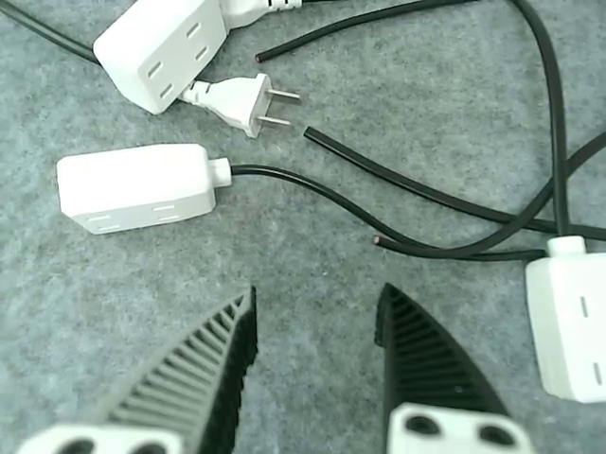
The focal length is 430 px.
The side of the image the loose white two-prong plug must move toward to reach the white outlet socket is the left.
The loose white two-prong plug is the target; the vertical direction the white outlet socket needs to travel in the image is up.
